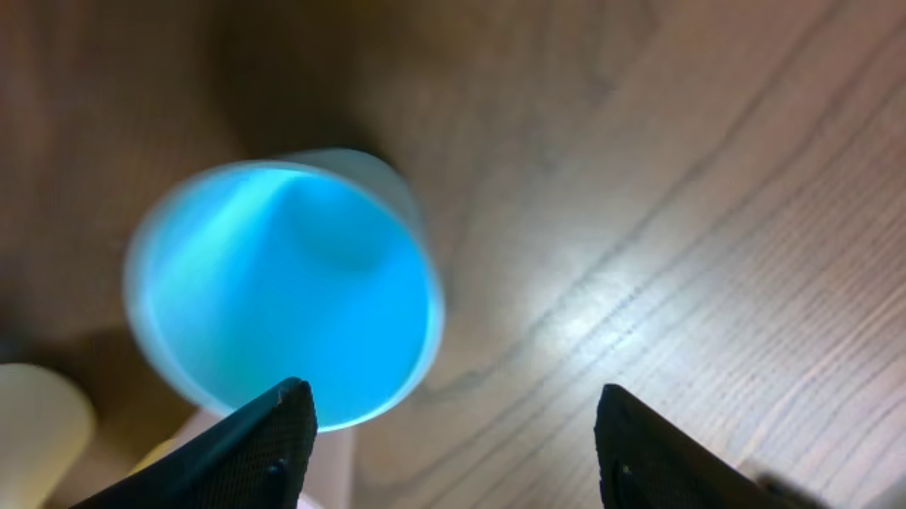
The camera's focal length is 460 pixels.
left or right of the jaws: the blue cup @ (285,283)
left

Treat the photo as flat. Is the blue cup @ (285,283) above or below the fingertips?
above

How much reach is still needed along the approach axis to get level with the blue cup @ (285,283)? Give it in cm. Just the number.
7.9

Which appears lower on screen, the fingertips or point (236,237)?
the fingertips

